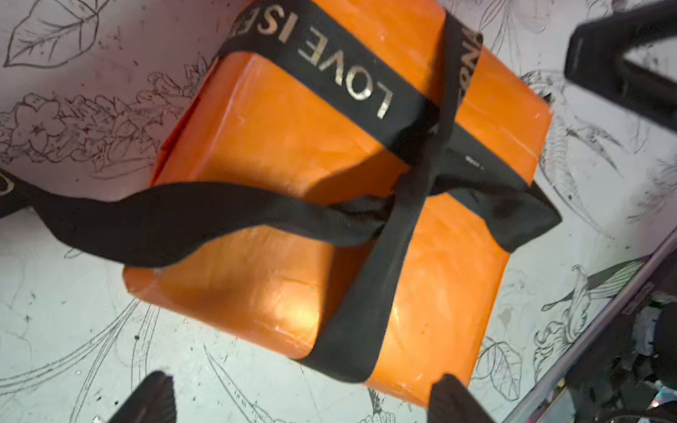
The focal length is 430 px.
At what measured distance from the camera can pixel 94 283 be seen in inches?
7.13

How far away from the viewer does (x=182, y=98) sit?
0.636 ft

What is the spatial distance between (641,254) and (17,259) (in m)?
0.446

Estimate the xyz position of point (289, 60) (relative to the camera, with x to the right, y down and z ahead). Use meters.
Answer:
(-0.016, -0.046, 0.134)

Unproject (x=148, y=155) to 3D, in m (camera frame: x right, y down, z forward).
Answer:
(-0.086, -0.024, 0.188)

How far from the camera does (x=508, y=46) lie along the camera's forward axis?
30.4 centimetres

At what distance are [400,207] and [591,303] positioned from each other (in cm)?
28.7

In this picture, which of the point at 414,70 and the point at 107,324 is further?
the point at 107,324

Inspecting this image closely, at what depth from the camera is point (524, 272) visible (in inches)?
12.64

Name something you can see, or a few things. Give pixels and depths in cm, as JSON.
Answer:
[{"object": "black lettered ribbon", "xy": [311, 54], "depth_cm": 13.7}]

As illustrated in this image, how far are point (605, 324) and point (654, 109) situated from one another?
11.15 inches

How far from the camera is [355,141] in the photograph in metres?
0.149

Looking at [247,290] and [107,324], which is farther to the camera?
[107,324]

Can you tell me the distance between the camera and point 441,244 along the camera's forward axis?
17.1 cm

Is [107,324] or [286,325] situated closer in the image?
[286,325]

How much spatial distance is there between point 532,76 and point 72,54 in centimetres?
29.6

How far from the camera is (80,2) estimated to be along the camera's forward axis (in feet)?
0.552

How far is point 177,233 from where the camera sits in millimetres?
119
